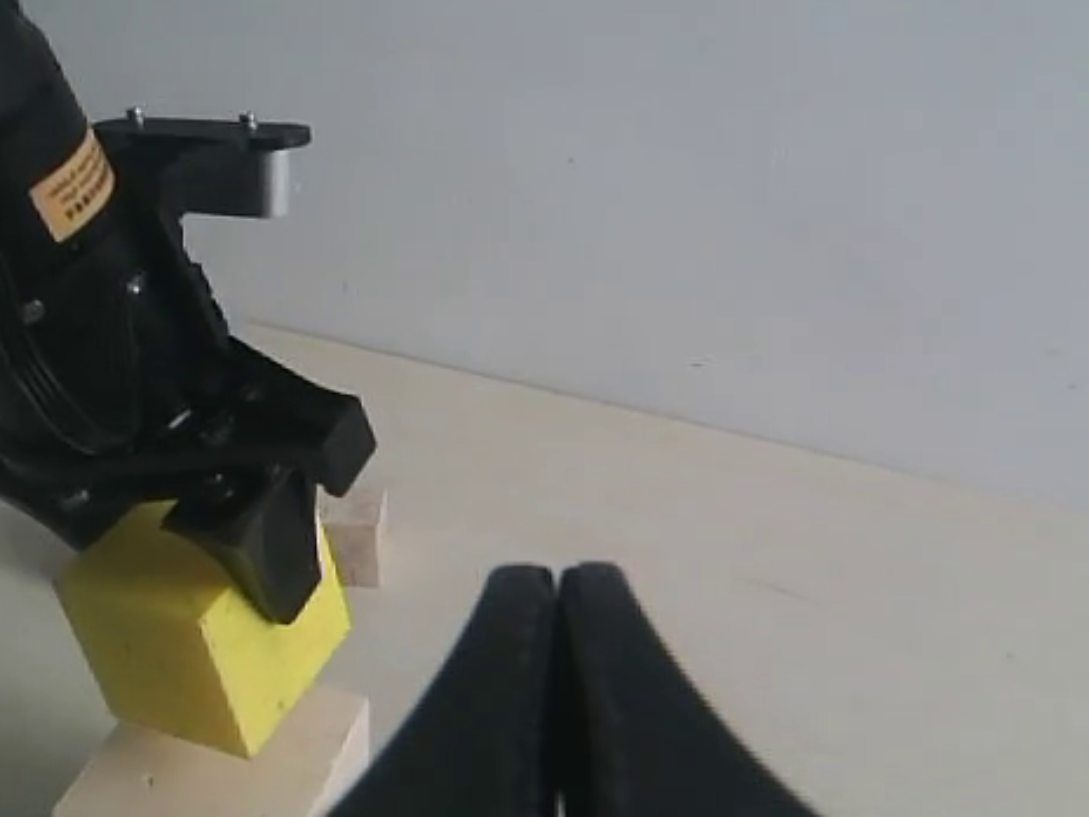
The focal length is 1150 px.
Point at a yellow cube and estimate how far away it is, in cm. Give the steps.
Location: (188, 665)
Edges: (65, 608), (331, 652)
Span in the image = sqrt((331 - 65)^2 + (652 - 608)^2) = 270 px
Physical span ≈ 8.8 cm
Depth = focal length * physical span / span in the image = 1150 * 8.8 / 270 = 37.5 cm
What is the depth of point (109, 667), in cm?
36.6
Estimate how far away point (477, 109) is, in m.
0.719
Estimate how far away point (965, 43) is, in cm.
61.0
